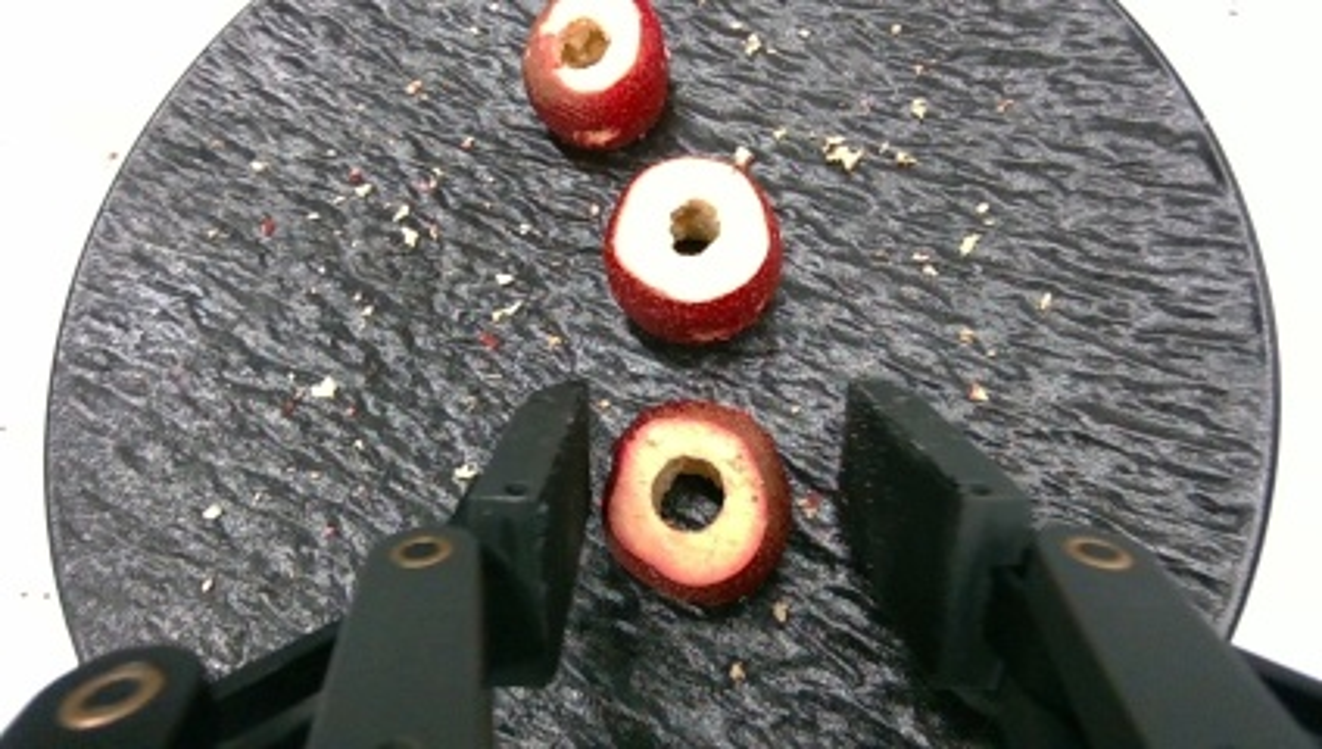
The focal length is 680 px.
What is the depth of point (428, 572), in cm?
6.2
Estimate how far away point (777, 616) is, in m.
0.110
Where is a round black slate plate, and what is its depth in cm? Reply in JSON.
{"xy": [282, 313], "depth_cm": 13.7}
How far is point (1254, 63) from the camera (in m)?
0.134
